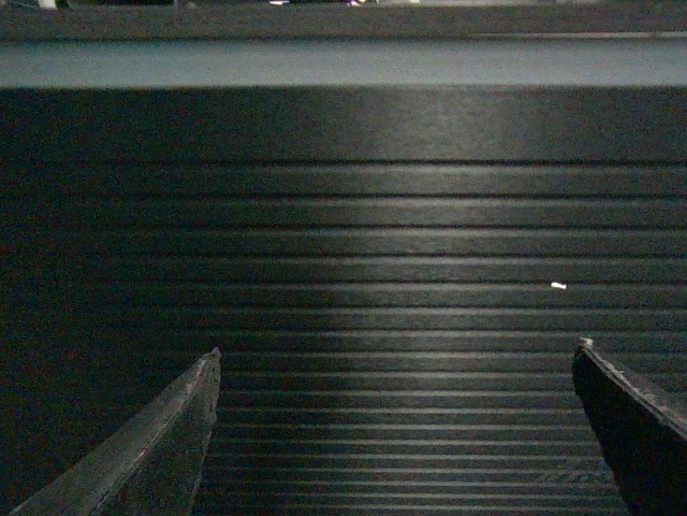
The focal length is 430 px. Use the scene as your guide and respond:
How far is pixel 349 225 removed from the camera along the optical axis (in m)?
0.279

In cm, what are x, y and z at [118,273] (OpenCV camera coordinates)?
(-17.2, 0.6, 31.5)

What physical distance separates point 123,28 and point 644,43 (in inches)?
12.10

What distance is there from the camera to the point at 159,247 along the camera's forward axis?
0.301 m

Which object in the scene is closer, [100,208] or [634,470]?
[634,470]

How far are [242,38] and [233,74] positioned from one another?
22 mm

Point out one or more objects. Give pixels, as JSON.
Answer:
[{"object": "pale grey-blue band", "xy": [344, 63]}]

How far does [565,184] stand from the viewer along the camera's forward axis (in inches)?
10.96

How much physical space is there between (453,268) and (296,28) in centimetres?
18.6

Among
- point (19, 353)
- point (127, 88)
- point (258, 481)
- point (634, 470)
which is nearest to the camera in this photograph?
point (634, 470)

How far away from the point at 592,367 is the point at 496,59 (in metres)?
0.230

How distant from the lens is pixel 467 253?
30.1 centimetres

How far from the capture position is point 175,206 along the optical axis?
0.290 metres

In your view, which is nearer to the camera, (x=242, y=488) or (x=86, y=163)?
(x=86, y=163)

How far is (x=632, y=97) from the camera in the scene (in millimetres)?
268

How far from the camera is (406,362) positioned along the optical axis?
343 millimetres

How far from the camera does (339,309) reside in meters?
0.338

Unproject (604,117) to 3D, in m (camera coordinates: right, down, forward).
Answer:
(0.159, -0.094, 0.271)
